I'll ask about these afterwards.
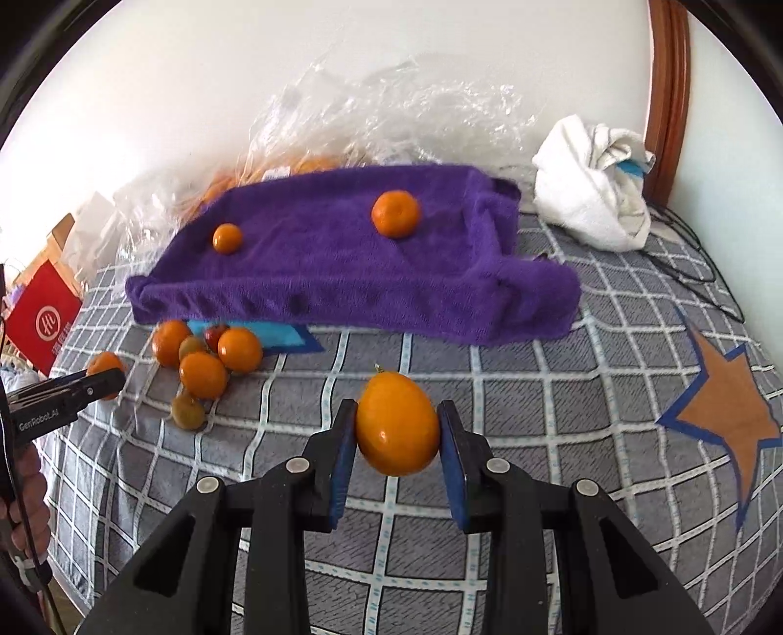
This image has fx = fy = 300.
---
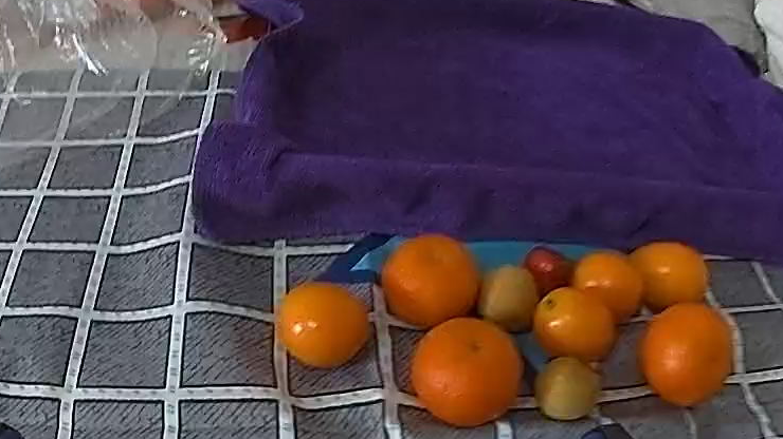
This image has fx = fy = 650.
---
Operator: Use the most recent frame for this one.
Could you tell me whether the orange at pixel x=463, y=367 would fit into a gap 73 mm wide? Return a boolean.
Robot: True
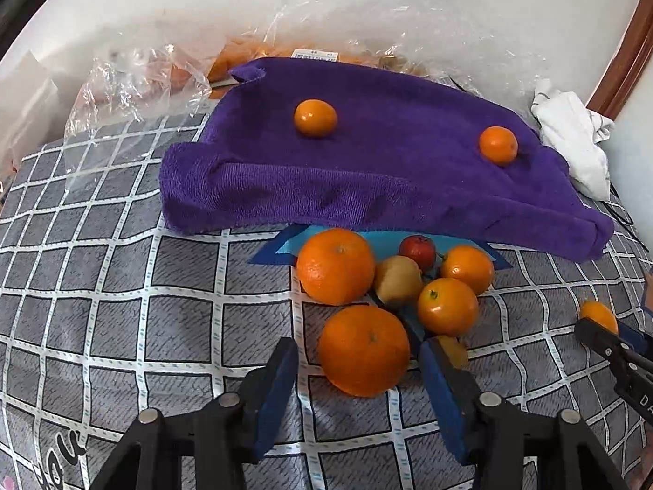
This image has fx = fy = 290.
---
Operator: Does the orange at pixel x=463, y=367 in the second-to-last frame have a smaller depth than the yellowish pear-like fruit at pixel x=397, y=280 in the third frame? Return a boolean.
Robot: False
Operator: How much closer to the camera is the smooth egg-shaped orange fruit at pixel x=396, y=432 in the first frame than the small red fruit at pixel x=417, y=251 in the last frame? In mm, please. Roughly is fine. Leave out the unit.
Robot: 61
